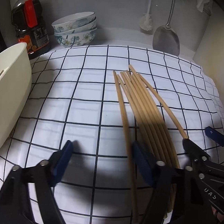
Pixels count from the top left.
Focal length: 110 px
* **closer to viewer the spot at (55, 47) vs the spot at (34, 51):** spot at (34, 51)
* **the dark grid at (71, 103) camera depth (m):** 0.149
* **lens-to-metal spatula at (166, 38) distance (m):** 0.207
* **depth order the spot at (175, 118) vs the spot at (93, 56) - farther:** spot at (93, 56)
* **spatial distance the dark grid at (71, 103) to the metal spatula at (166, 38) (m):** 0.288
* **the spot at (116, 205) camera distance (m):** 0.084
